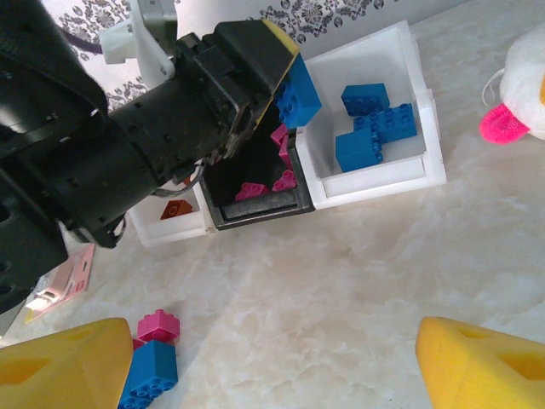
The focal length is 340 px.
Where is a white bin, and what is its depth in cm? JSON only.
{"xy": [385, 57], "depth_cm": 37.4}
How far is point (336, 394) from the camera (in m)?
0.258
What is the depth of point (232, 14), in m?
0.499
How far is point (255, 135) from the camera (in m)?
0.482
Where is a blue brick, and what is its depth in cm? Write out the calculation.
Location: (362, 100)
Opposite edges: (343, 101), (388, 98)
Size in pixels = √((388 - 343)² + (101 - 98)²) = 45 px
Actual size ≈ 5.1 cm
Depth = focal length · actual size / size in pixels = 340 · 5.1 / 45 = 38.5 cm
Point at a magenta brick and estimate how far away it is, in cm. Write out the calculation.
Location: (159, 325)
Opposite edges: (138, 325), (179, 325)
Size in pixels = 179 - 138 = 41 px
Actual size ≈ 4.3 cm
Depth = focal length · actual size / size in pixels = 340 · 4.3 / 41 = 35.7 cm
